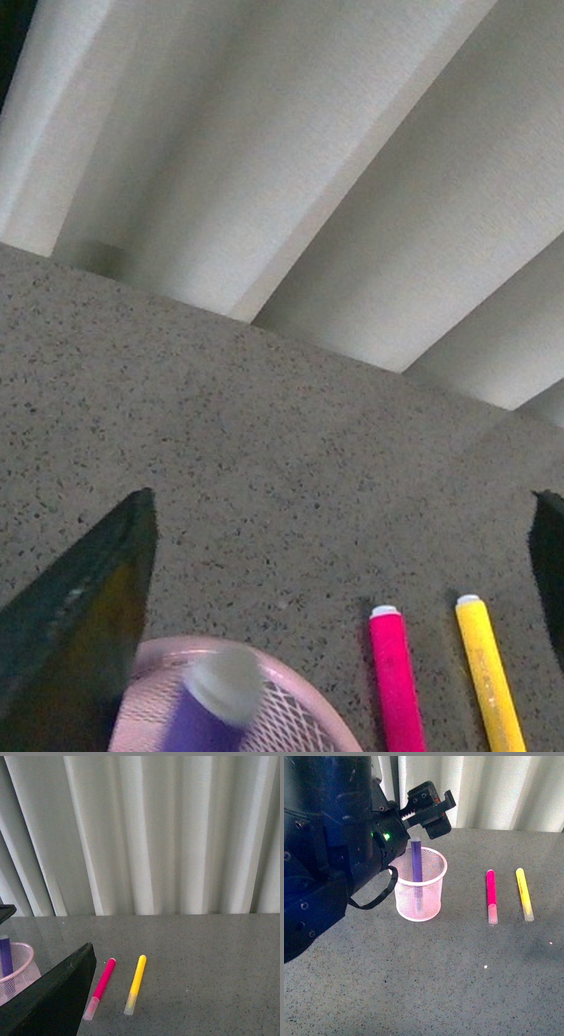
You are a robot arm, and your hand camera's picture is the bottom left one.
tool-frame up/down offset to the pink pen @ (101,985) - down 28.2 cm
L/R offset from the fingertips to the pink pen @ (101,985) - left 13.1 cm
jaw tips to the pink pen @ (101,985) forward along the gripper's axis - 21.2 cm
